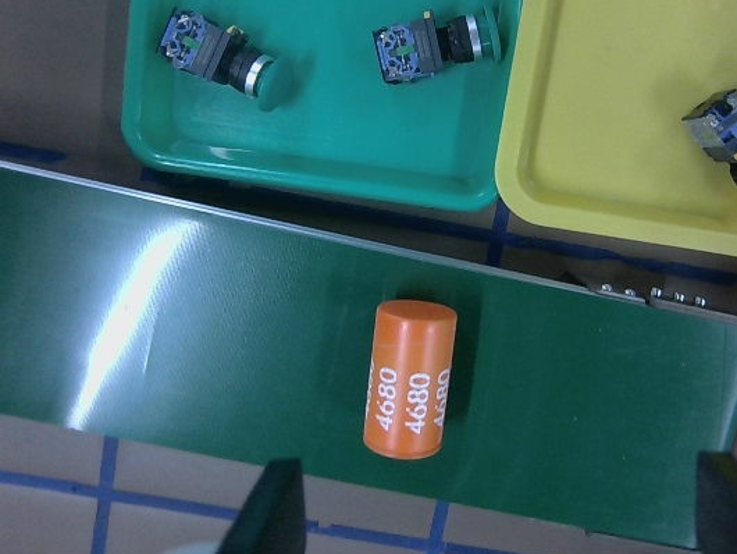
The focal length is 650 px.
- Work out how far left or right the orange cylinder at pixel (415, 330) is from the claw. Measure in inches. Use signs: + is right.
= -1.2
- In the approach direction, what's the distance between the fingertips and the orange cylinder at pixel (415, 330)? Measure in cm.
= 19.7
